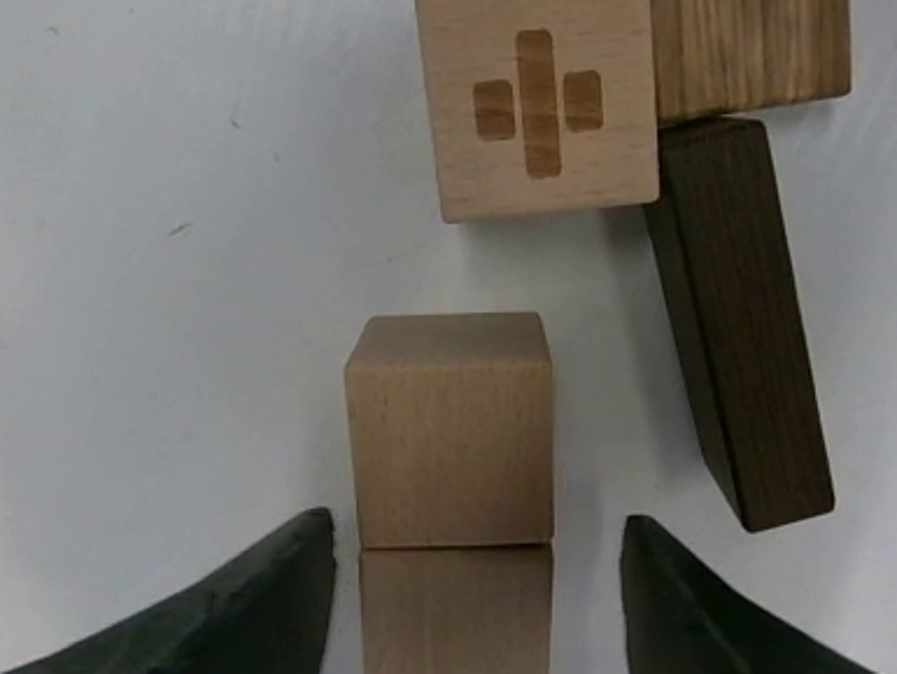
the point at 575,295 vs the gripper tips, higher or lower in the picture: higher
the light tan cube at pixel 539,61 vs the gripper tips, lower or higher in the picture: higher
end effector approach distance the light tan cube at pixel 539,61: 2.9cm
